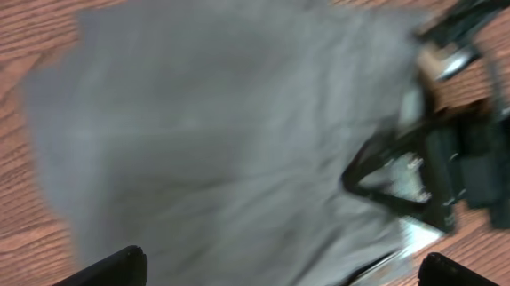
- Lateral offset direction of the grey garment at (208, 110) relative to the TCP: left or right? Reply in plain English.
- Left!
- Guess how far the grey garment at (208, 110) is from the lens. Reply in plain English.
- Around 244 mm.
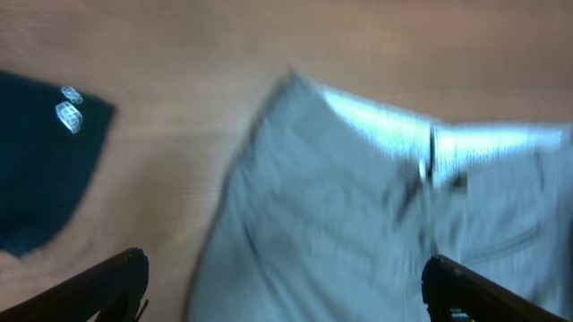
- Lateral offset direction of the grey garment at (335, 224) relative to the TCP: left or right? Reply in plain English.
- Right!
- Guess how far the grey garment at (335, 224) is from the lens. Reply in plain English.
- Around 301 mm.
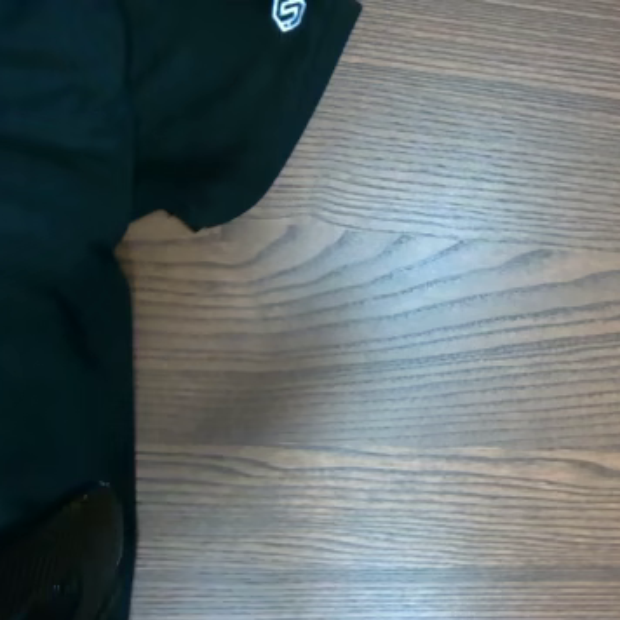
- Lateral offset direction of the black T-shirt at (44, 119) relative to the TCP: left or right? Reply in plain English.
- Left!
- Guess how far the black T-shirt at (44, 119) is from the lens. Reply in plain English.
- Around 256 mm.
